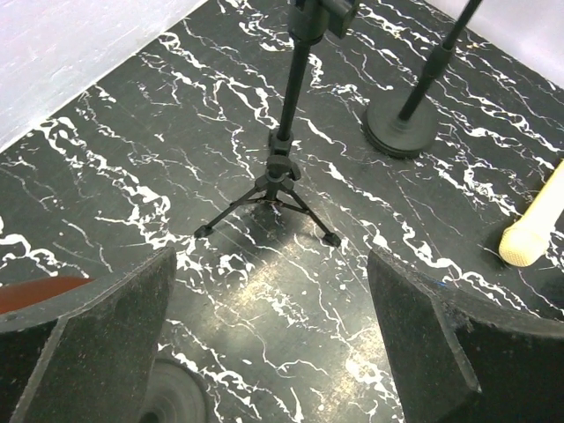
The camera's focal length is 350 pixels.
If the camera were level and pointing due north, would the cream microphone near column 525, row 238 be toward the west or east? east
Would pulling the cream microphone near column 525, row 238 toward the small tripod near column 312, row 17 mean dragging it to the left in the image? yes
